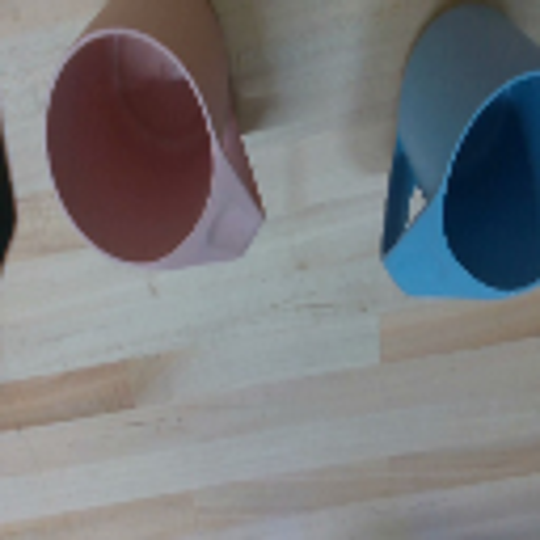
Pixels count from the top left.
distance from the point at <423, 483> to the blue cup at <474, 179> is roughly 0.21 m
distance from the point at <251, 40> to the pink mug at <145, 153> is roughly 0.08 m
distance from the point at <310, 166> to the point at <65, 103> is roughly 0.15 m
